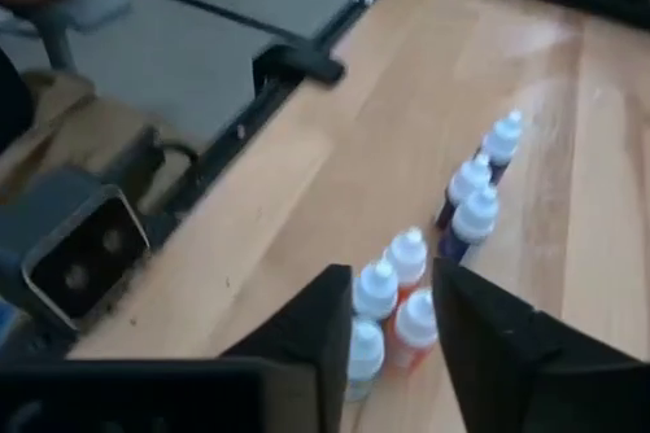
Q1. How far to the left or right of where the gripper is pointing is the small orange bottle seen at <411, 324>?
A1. 1.1 centimeters right

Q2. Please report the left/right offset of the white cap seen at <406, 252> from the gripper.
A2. 1.0 centimeters right

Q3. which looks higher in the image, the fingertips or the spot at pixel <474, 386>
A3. the fingertips

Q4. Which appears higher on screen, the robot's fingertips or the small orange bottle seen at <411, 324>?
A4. the robot's fingertips

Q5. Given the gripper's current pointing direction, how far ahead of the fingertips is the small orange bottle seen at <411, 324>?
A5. approx. 2.8 centimeters

